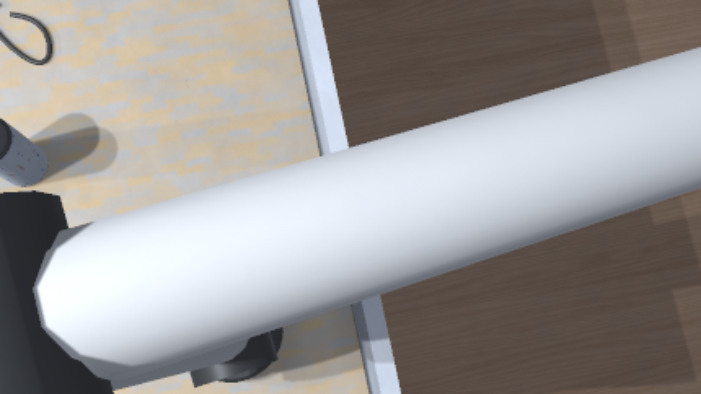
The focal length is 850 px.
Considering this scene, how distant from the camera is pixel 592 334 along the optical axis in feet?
6.019

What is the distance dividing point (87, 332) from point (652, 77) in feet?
0.887

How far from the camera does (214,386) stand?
97.8 cm

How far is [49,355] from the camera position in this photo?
0.317 meters

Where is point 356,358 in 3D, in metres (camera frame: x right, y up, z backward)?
(0.007, -0.187, -0.992)

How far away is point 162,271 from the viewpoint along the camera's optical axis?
1.084 ft

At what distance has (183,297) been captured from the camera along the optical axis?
1.089ft

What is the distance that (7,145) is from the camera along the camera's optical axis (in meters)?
0.881

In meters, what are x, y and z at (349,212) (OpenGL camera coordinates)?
(0.000, -0.006, -0.348)

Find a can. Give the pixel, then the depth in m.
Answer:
(4,150), 0.879 m

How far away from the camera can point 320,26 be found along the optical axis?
0.929 metres

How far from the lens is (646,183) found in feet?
1.267
